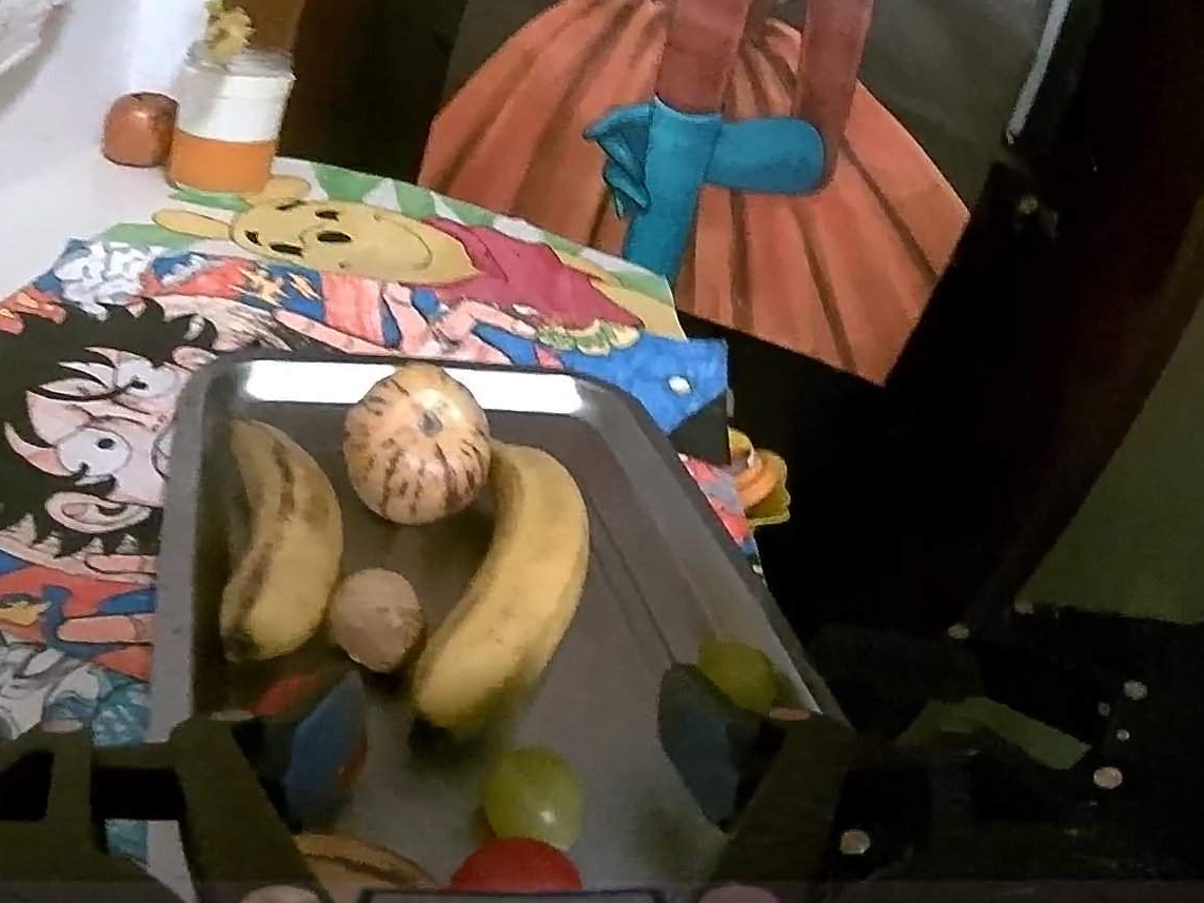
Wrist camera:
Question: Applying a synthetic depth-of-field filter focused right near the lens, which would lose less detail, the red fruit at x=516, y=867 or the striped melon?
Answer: the red fruit

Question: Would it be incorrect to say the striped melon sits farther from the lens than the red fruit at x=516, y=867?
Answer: no

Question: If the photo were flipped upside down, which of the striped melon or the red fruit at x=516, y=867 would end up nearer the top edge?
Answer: the red fruit

